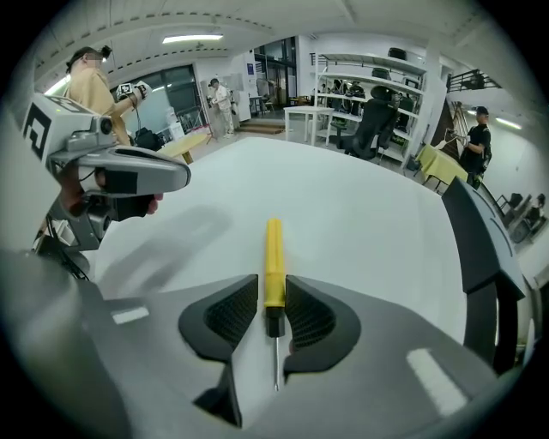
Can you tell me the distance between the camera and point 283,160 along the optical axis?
0.297 m

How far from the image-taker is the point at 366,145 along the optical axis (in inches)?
44.60

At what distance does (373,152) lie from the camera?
1183mm

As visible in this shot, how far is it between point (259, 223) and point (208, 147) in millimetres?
3737

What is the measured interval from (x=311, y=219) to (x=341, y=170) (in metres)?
0.159

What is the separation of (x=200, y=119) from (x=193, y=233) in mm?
5165

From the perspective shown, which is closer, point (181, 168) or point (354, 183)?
point (181, 168)

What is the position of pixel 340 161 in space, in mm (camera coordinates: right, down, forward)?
(163, -128, 277)

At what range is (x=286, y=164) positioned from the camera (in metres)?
0.284

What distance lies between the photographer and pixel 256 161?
0.305 meters

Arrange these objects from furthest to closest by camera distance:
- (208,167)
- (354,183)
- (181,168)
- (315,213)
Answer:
(208,167)
(354,183)
(315,213)
(181,168)

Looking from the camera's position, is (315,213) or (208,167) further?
(208,167)

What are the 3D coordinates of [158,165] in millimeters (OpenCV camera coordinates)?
(-102, -44, 88)

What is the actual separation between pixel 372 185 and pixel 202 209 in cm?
31.8

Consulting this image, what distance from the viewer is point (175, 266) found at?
0.469ft

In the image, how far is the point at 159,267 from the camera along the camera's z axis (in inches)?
5.53

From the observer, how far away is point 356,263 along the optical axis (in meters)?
0.126
